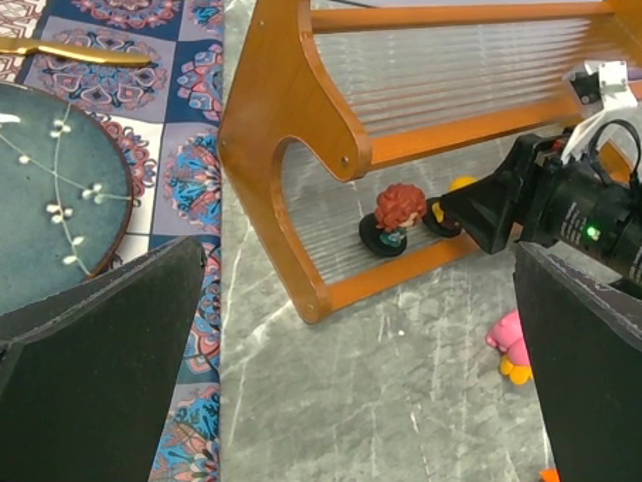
From the hand's current position, the teal plate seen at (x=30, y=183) is to the left.
Centering the tool tip on the red-haired figurine calls for a sideways translation of 0.022 metres to the right.
Along the tool axis, the teal plate sits beyond the tool tip by 0.177 metres.
